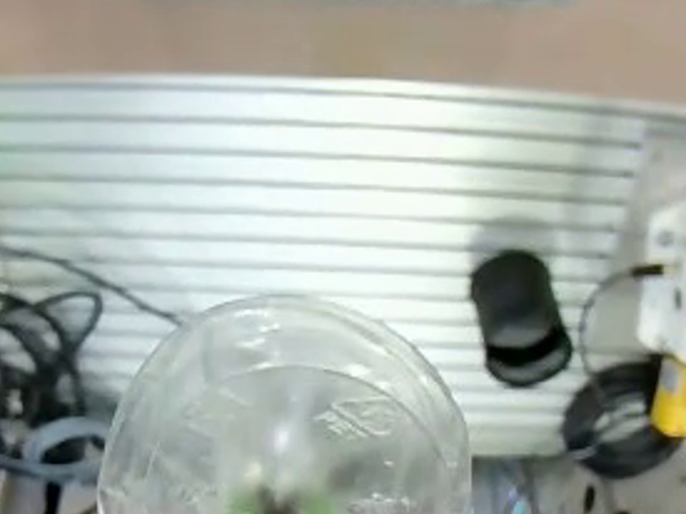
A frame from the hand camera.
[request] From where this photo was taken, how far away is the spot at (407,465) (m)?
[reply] 0.107 metres, roughly.
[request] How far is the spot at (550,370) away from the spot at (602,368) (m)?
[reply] Estimated: 0.158 metres.
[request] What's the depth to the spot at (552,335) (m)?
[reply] Around 0.813 metres.
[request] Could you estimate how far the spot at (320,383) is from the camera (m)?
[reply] I'd estimate 0.114 metres.
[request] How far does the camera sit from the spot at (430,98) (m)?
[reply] It's 0.747 metres away.
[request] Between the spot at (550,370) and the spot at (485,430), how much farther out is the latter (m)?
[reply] Depth difference is 0.179 metres.
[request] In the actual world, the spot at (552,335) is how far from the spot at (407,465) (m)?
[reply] roughly 0.730 metres
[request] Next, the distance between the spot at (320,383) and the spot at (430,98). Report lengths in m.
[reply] About 0.655 metres apart.
